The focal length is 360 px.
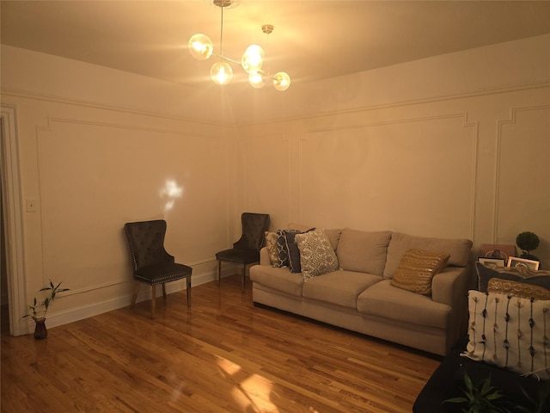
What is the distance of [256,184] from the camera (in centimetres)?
533

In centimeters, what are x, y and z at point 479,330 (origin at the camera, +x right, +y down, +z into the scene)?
(120, 73, 211)

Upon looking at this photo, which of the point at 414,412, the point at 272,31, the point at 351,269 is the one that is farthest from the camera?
the point at 351,269

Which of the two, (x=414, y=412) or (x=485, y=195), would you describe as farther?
(x=485, y=195)

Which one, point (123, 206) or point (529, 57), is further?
point (123, 206)

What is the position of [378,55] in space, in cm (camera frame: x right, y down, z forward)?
(105, -153, 363)

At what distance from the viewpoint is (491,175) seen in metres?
3.46

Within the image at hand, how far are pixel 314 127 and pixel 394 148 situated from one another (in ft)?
3.59

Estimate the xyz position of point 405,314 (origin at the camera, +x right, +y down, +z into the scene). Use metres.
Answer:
(1.09, 0.91, 3.01)

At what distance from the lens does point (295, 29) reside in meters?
2.97

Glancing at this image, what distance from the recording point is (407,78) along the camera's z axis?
12.7 feet

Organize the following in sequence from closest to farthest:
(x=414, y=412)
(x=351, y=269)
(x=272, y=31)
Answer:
(x=414, y=412)
(x=272, y=31)
(x=351, y=269)

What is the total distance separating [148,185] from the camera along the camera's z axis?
14.4 feet

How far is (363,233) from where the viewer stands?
13.3 ft

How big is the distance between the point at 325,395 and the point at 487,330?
1138 millimetres

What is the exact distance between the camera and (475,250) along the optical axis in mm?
3580

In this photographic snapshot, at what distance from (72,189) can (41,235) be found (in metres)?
0.54

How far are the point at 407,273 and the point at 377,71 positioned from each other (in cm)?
228

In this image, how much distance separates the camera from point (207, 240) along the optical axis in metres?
5.21

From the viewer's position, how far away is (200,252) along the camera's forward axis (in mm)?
5109

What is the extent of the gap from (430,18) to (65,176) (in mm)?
3653

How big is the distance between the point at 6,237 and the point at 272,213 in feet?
10.1

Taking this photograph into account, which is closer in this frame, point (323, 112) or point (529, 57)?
point (529, 57)
